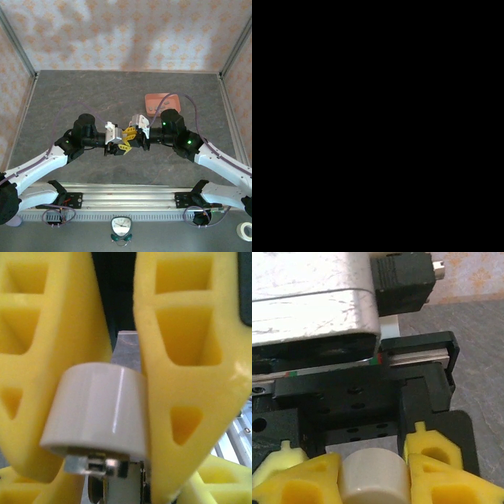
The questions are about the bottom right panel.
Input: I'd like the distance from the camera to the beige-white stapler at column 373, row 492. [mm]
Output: 71 millimetres.
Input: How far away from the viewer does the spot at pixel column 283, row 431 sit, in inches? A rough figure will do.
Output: 4 inches.
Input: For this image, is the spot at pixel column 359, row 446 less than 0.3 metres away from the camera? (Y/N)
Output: N.
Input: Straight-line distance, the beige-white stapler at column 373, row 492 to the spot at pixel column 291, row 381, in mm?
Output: 66 millimetres.
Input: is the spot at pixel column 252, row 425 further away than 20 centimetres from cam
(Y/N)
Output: N.
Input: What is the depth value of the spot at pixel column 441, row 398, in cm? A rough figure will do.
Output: 12 centimetres.
